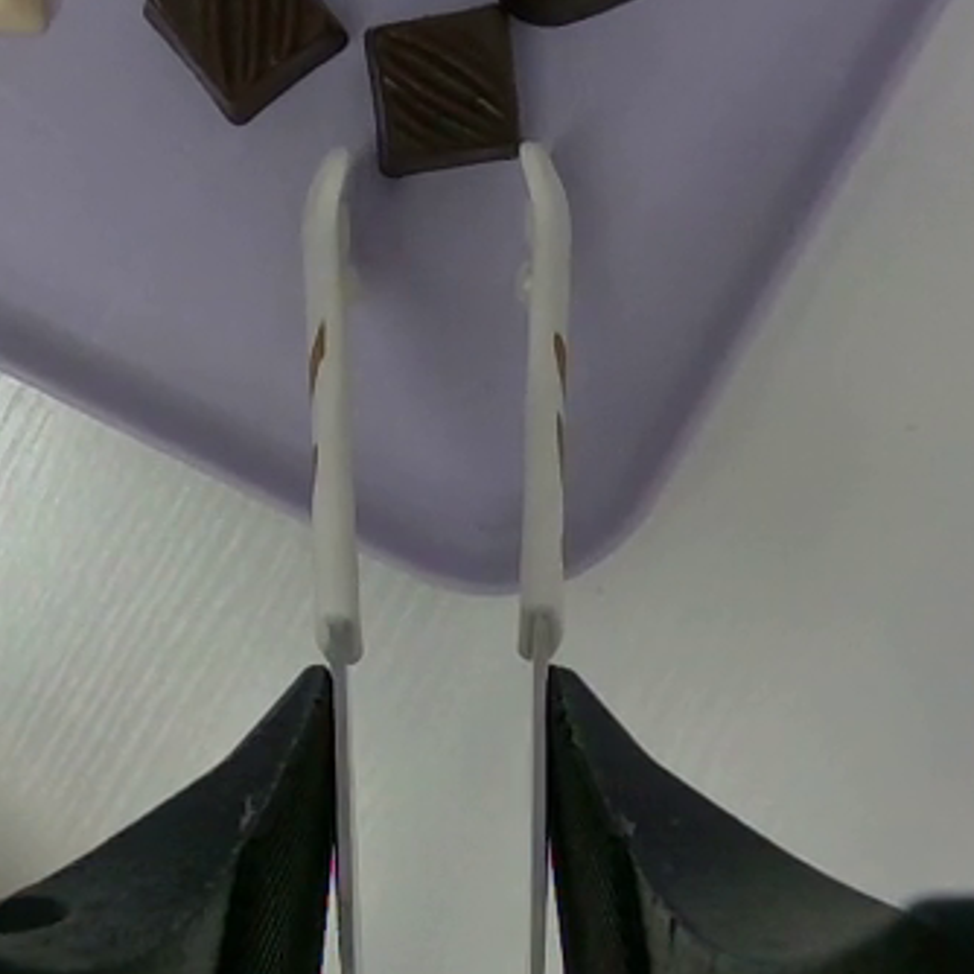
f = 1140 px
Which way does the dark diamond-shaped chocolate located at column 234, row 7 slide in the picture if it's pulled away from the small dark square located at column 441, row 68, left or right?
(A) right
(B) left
B
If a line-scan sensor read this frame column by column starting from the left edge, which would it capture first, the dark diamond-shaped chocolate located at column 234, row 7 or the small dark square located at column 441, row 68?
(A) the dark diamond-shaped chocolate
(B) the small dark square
A
